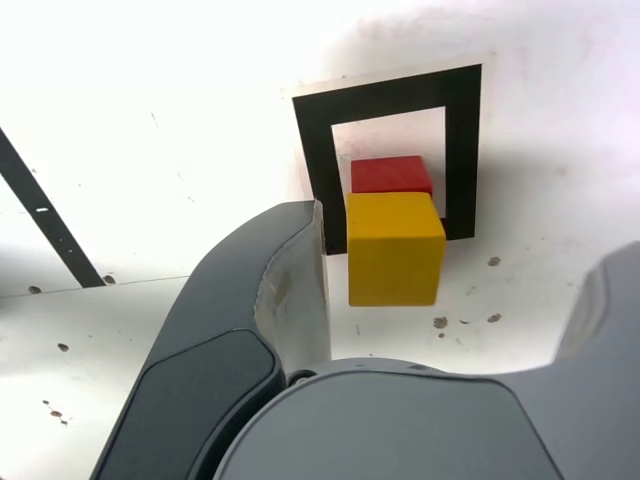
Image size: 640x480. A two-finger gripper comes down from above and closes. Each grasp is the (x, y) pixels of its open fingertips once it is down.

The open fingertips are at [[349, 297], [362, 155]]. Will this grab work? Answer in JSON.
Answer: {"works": true}

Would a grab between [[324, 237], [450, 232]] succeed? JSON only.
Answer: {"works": true}

